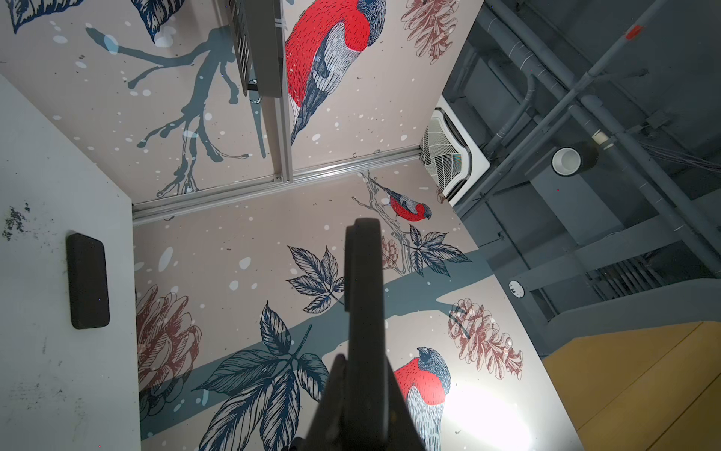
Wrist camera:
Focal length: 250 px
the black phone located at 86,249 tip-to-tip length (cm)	14.9
